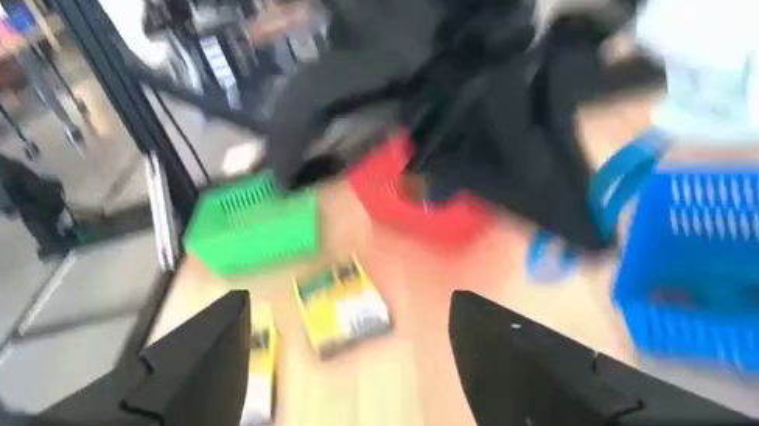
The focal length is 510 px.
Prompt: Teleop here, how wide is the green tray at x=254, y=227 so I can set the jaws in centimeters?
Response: 15.5cm

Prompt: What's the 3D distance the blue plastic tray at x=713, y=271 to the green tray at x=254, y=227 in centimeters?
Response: 39.6cm

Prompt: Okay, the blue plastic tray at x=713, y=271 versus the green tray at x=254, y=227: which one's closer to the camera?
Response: the blue plastic tray

